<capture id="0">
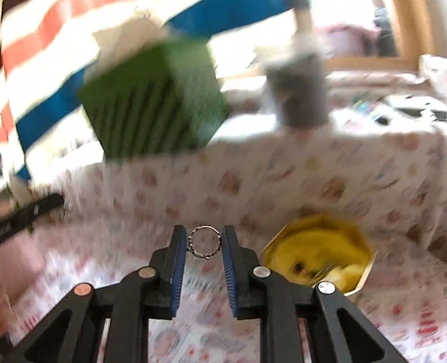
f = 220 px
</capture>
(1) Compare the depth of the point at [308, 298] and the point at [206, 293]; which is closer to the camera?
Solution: The point at [308, 298].
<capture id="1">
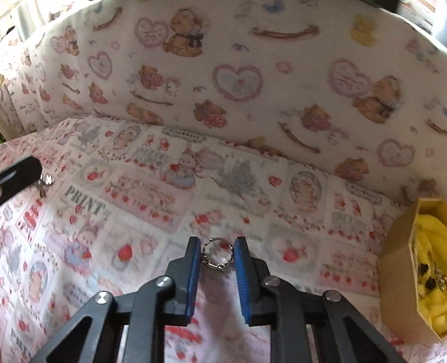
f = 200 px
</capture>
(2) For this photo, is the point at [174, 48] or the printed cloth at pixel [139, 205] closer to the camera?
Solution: The point at [174, 48].
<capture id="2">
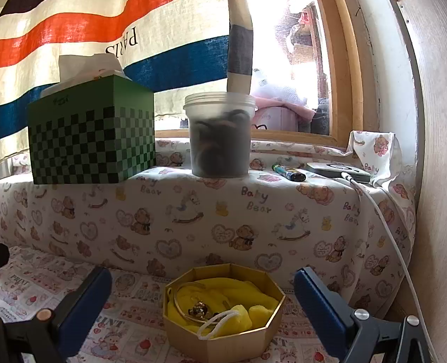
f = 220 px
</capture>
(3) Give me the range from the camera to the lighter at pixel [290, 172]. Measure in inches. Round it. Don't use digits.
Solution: Ten inches.
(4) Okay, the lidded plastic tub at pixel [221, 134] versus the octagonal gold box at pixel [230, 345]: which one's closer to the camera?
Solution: The octagonal gold box.
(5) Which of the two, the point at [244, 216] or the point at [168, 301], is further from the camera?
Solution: The point at [244, 216].
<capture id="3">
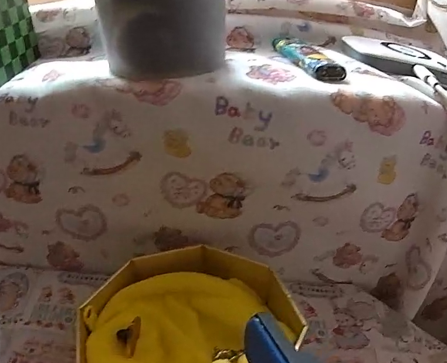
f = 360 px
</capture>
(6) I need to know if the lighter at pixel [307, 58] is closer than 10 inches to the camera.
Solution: Yes.
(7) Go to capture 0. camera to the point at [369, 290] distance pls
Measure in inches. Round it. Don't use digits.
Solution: Seven inches.
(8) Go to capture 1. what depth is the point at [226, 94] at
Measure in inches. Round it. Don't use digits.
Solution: Six inches.
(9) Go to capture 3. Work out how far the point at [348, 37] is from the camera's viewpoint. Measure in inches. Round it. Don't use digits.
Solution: Ten inches.
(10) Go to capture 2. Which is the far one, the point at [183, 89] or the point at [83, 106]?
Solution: The point at [183, 89].
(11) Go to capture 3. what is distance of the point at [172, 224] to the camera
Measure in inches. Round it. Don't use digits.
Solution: Nine inches.
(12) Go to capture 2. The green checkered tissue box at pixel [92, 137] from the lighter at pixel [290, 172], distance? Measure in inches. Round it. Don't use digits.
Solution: Ten inches.
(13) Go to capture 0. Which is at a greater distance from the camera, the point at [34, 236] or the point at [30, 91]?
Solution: The point at [34, 236].
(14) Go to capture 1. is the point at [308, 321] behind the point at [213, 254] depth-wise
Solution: No.
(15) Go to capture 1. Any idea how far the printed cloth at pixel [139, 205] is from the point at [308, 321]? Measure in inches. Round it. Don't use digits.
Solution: Five inches.
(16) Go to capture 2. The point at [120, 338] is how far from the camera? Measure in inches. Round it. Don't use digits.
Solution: Six inches.
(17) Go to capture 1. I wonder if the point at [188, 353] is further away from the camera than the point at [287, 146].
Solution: No.
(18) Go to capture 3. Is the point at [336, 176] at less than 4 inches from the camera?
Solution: No.
